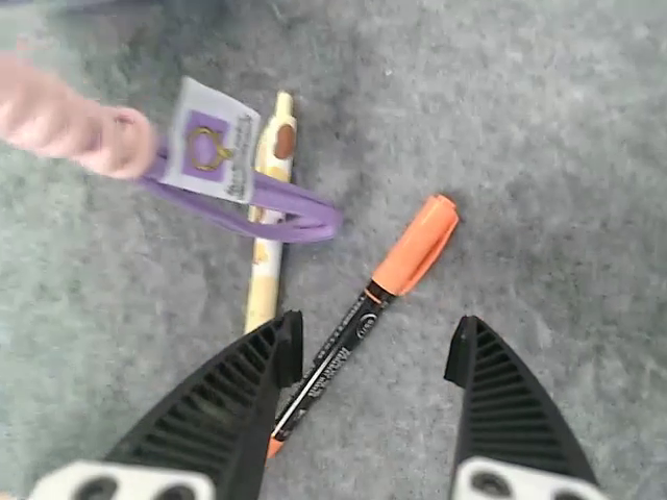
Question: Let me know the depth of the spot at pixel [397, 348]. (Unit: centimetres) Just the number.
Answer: 18.4

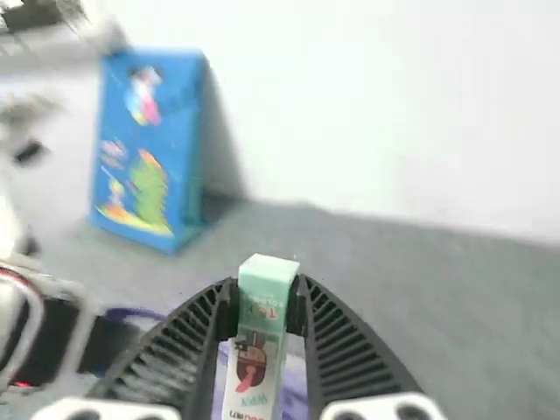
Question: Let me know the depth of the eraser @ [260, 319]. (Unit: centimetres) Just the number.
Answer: 12.4

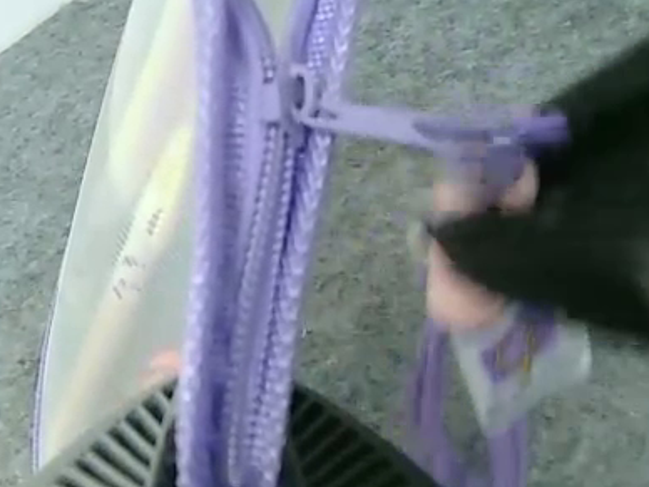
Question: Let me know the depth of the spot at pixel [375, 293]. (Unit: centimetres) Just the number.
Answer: 26.3

